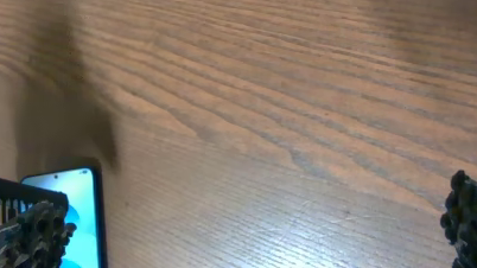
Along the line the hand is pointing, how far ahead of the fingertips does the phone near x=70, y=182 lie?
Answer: The approach depth from the fingertips to the phone near x=70, y=182 is about 207 millimeters.
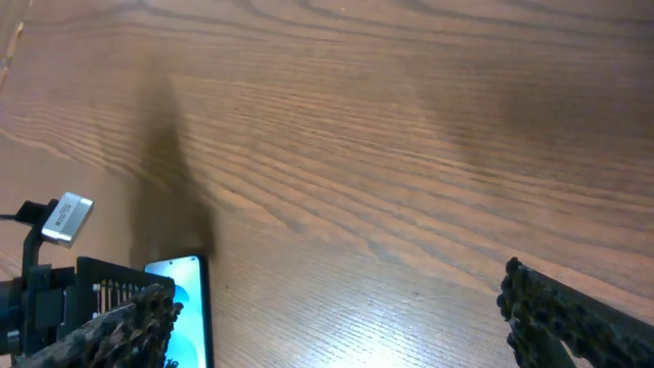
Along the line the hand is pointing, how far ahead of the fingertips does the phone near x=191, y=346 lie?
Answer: The approach depth from the fingertips to the phone near x=191, y=346 is about 156 millimeters.
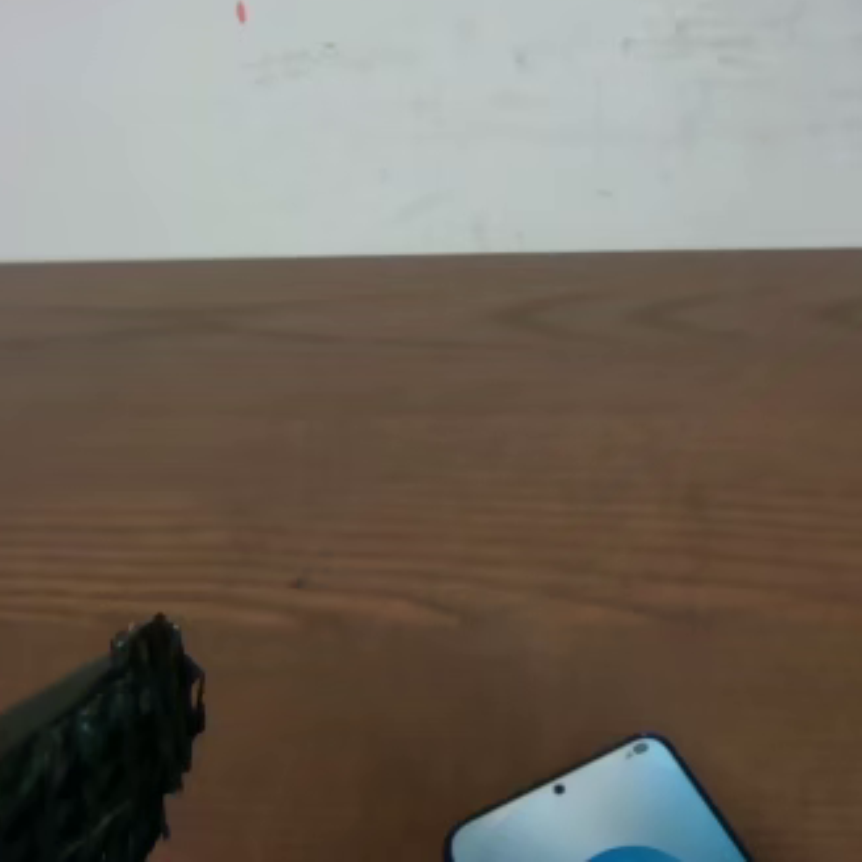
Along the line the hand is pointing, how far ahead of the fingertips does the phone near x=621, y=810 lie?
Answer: The approach depth from the fingertips to the phone near x=621, y=810 is about 97 millimeters.
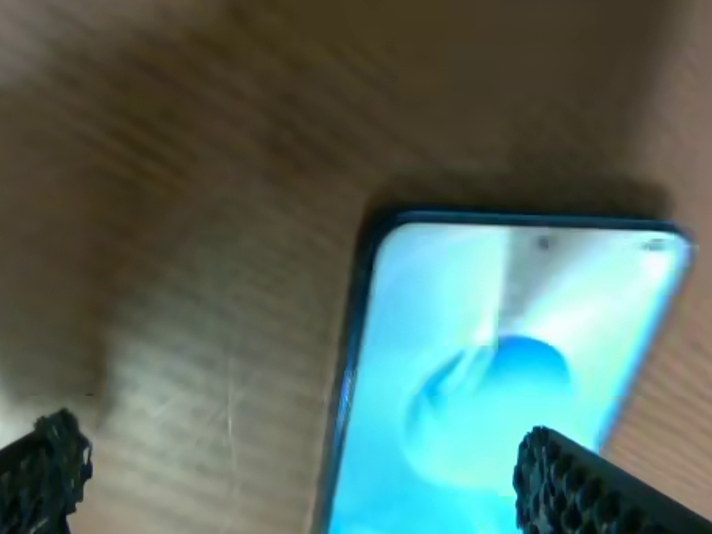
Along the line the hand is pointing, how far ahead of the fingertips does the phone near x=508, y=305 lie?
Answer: The approach depth from the fingertips to the phone near x=508, y=305 is about 22 millimeters.
